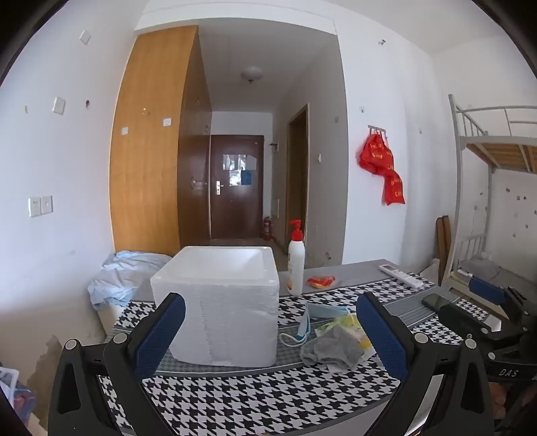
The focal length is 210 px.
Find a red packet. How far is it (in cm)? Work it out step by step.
Pixel: (321, 281)
Opposite edges: (307, 283), (334, 282)
Span in pixels = √((334 - 307)² + (283 - 282)²) = 27 px
Real span ≈ 7.8 cm
Distance = focal length · real span / span in pixels = 210 · 7.8 / 27 = 60.7 cm
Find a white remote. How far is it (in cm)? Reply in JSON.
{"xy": [401, 276], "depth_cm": 57.9}
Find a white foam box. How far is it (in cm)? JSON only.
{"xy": [218, 302], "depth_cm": 25.5}
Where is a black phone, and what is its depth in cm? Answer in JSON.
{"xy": [436, 301], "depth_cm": 41.0}
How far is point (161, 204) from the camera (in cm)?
134.9
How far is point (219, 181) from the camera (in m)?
3.79
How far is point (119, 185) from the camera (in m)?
1.24
